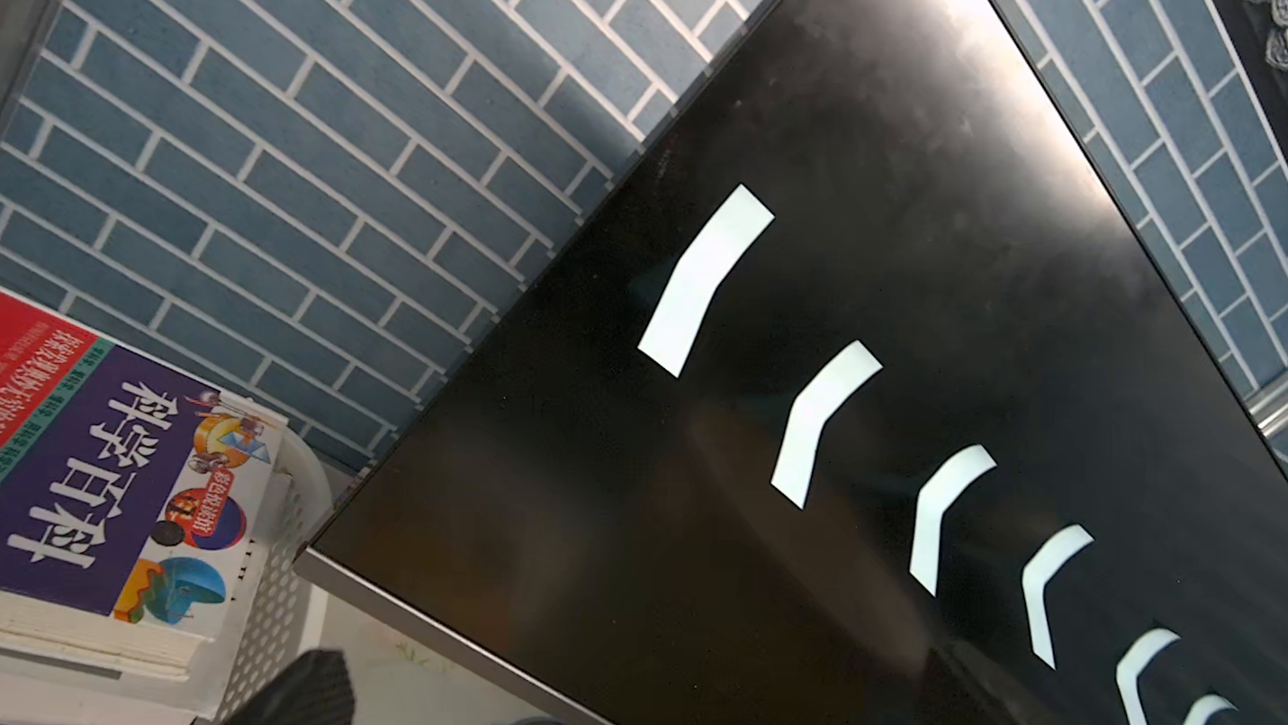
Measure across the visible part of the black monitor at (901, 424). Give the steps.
Physical size ≈ 37.5 cm
Edges: (493, 678), (1156, 267)
Size in pixels = √((1156 − 493)² + (678 − 267)²) = 780 px
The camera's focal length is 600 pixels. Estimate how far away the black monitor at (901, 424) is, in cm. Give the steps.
Depth = focal length × physical size ÷ size in pixels = 600 × 37.5 ÷ 780 = 28.8 cm
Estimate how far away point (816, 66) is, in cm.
22.2
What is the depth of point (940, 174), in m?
0.242
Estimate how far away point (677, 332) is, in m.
0.258
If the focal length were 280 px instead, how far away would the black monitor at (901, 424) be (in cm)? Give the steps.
Depth = focal length × physical size ÷ size in pixels = 280 × 37.5 ÷ 780 = 13.5 cm
